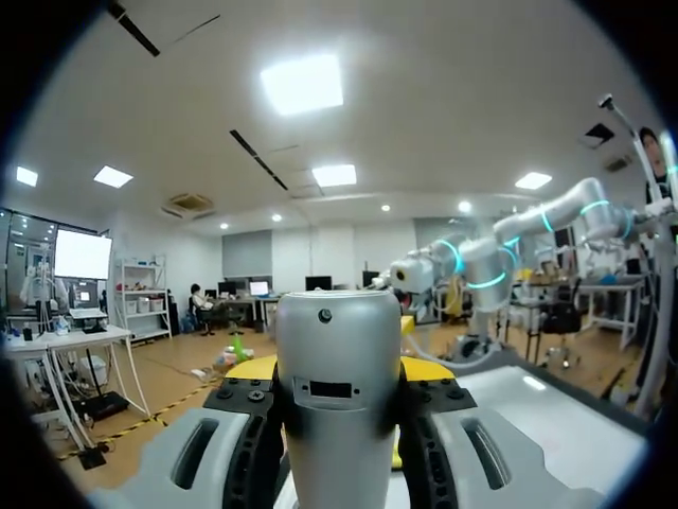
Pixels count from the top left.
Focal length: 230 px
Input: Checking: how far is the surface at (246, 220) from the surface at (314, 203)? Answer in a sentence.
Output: The distance from the surface at (246, 220) to the surface at (314, 203) is 5.4 ft.
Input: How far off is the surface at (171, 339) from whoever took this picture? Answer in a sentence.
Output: The depth of the surface at (171, 339) is 10.6 ft.
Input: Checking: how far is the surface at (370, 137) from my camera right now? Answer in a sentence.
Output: The estimated depth of the surface at (370, 137) from the camera is 7.4 ft.
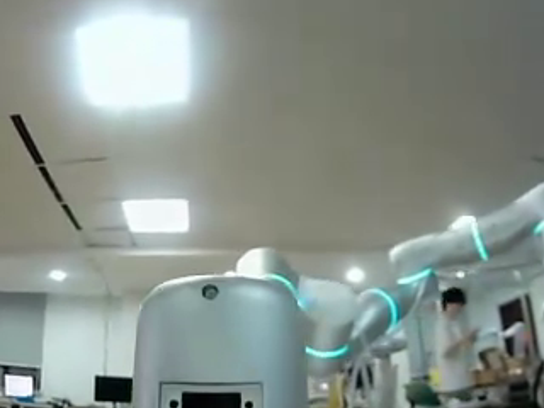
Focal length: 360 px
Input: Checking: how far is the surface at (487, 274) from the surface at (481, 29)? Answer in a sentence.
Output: The distance from the surface at (487, 274) to the surface at (481, 29) is 14.2 ft.
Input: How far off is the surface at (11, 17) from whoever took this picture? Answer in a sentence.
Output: The depth of the surface at (11, 17) is 4.4 ft.
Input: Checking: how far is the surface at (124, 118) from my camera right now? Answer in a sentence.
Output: The estimated depth of the surface at (124, 118) from the camera is 7.1 ft.
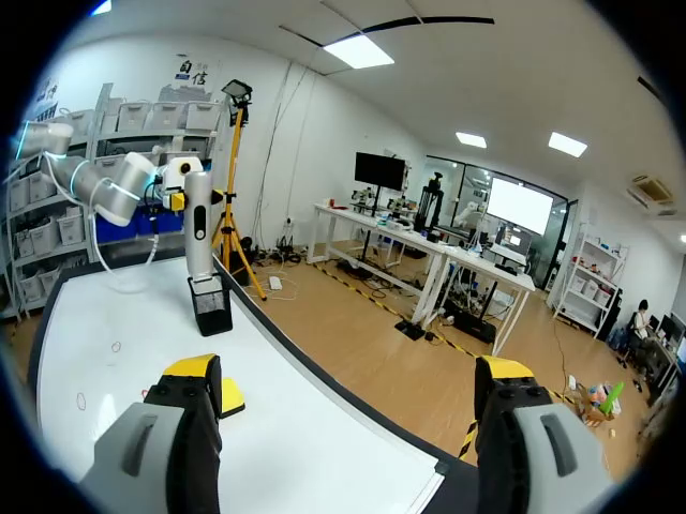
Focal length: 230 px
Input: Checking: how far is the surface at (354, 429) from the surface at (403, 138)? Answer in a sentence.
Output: The distance from the surface at (354, 429) to the surface at (403, 138) is 17.2 ft.
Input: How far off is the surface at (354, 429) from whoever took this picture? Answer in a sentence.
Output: The depth of the surface at (354, 429) is 0.8 ft.
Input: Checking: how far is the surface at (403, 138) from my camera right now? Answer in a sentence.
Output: The estimated depth of the surface at (403, 138) from the camera is 14.4 ft.
